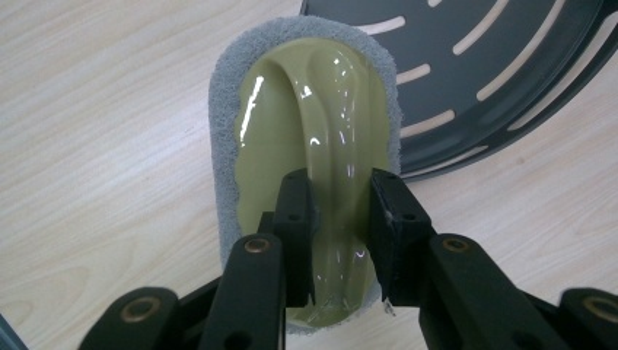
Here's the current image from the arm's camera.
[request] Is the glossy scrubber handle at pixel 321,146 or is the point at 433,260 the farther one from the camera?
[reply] Seen from the camera, of the glossy scrubber handle at pixel 321,146 and the point at 433,260 the further one is the glossy scrubber handle at pixel 321,146.
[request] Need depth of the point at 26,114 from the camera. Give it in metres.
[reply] The distance between the lens and the point at 26,114 is 0.221 m.
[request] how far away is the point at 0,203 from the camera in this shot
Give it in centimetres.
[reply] In camera coordinates, the point at 0,203 has a depth of 22.6 cm.
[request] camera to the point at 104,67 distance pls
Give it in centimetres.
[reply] The distance between the lens and the point at 104,67 is 22.2 cm.
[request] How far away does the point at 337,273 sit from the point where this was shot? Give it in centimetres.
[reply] Looking through the camera, the point at 337,273 is about 10.7 cm away.
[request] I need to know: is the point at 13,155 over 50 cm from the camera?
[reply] No.
